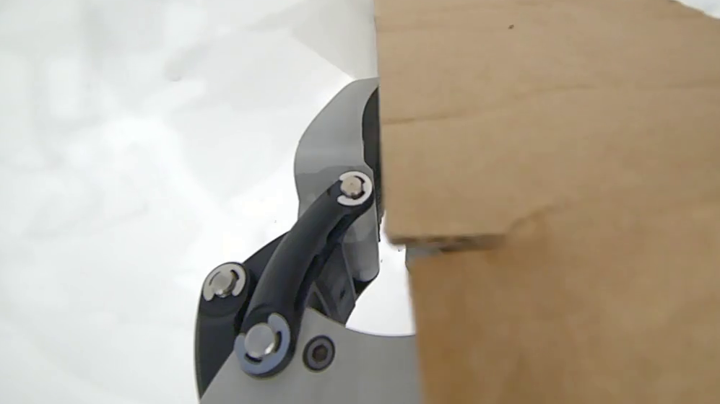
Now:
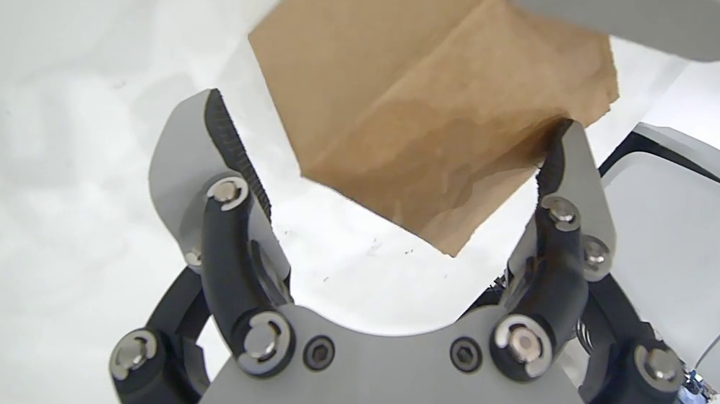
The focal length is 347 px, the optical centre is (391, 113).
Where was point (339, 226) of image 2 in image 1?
hidden
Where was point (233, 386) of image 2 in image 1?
on the gripper
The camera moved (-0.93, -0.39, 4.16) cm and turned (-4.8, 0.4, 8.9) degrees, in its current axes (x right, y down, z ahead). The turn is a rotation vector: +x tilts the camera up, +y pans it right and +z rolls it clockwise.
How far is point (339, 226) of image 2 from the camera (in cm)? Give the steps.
In image 1: hidden, so can't triangulate
Depth: about 21.8 cm
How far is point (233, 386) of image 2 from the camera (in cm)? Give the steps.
In image 1: it moves with the camera, so can't triangulate
Depth: about 5.4 cm
